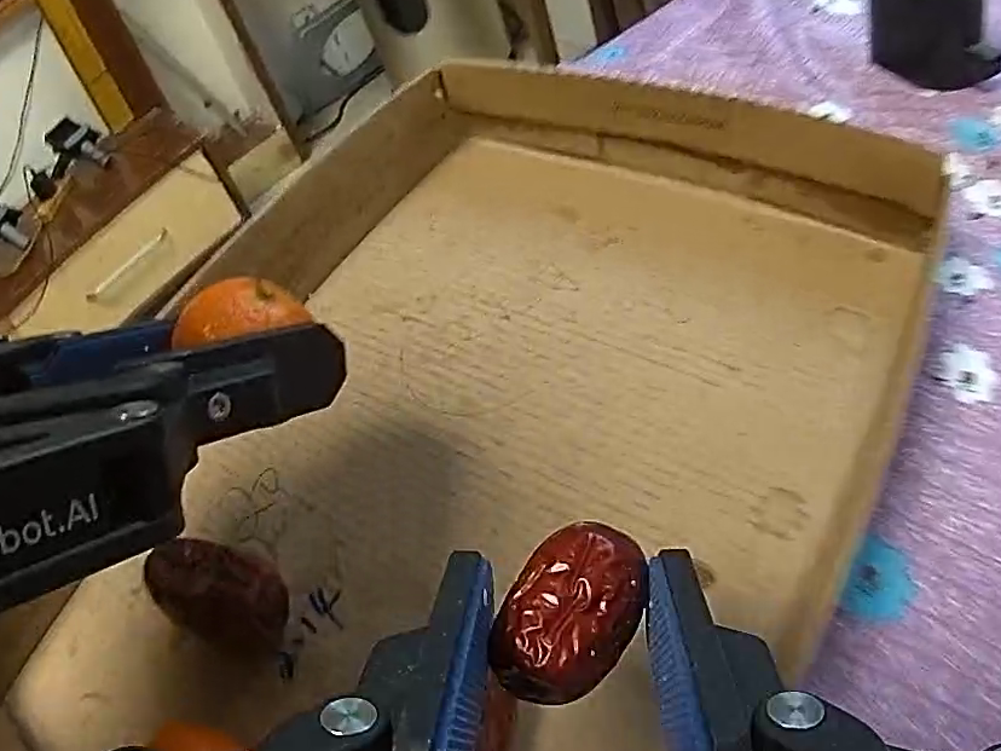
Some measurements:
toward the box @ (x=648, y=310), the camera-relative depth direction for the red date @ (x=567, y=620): farther
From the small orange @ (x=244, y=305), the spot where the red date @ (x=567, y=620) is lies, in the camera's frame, 0.071 m to the right, 0.054 m down and 0.043 m back.
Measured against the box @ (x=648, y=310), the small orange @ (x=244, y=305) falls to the left in the image.
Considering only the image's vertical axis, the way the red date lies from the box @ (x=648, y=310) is down.
